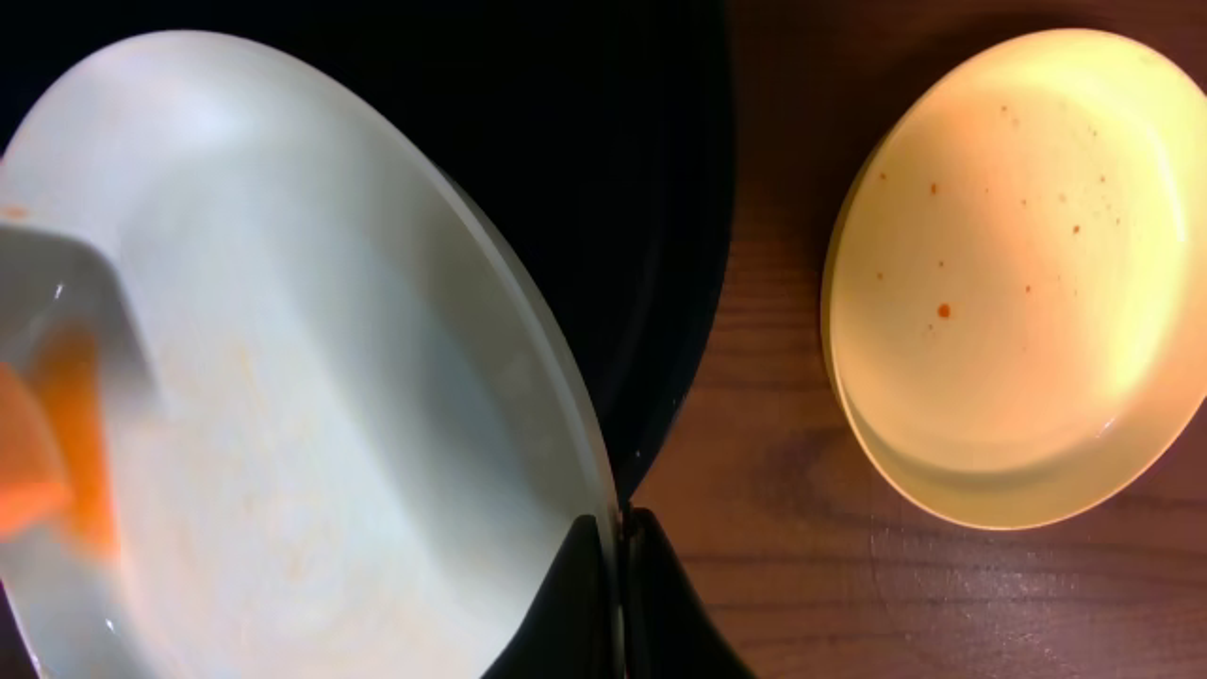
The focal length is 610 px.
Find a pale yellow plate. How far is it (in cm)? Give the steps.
Location: (1019, 283)
Edges: (1013, 40), (1013, 529)
Size in the image = 529 - 40 = 489 px
True size: about 18.2 cm
Depth = focal length * true size / size in the image = 610 * 18.2 / 489 = 22.7 cm
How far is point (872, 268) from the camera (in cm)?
22.7
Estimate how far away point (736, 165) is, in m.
0.212
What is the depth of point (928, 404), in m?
0.242
